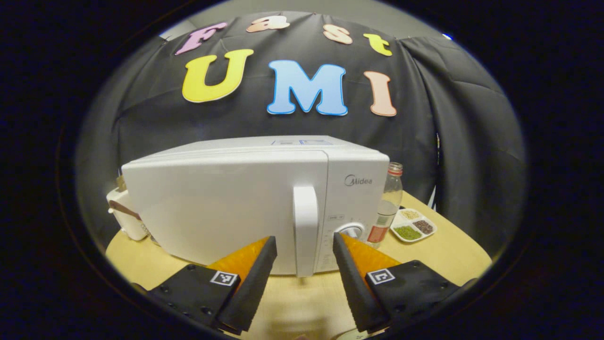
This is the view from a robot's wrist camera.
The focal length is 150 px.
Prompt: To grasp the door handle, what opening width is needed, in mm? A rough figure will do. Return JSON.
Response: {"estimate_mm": 23}

